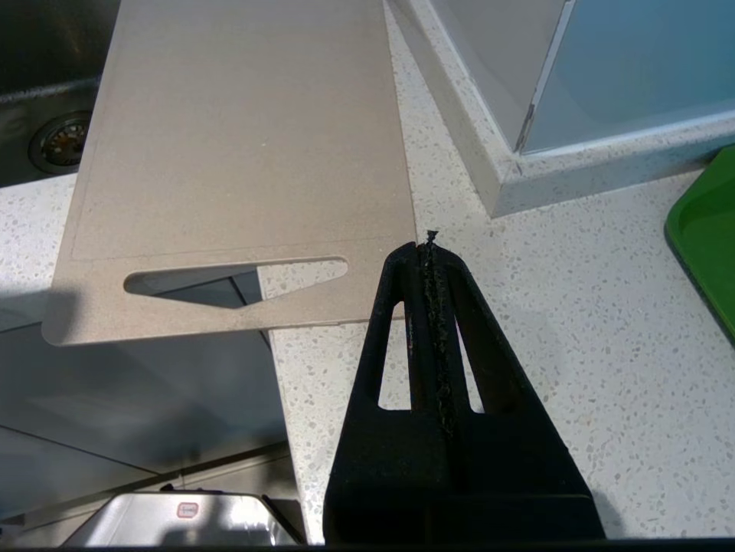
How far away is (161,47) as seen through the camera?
0.439 metres

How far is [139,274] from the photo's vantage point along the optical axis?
33.8 cm

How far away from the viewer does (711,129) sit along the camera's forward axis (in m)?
0.338

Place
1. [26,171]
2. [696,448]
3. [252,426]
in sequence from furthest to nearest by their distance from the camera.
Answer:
1. [252,426]
2. [26,171]
3. [696,448]

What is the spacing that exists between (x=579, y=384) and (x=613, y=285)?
0.077 meters

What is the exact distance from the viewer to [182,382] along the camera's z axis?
57.9 centimetres

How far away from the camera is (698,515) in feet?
0.857

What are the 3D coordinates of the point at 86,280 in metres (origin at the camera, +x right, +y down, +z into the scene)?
(-0.191, 0.003, 0.336)

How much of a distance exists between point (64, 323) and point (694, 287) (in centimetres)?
42.0

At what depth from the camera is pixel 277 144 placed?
38.5 centimetres

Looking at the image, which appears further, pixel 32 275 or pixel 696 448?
pixel 32 275

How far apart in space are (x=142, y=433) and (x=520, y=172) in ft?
2.206

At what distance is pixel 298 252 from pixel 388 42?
0.722ft

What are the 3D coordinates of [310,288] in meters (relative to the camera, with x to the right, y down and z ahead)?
(-0.038, 0.008, 0.330)

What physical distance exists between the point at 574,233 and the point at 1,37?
75.9 centimetres

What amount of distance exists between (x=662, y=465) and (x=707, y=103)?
238 mm

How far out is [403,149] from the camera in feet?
1.245

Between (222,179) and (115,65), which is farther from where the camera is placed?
(115,65)

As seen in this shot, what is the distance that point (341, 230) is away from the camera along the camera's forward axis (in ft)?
1.143

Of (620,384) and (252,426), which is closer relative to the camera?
(620,384)

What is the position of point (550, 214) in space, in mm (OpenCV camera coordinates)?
(132, -45, 355)

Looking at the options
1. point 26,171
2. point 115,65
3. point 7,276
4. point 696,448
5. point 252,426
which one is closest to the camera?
point 696,448

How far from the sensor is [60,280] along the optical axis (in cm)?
33.6
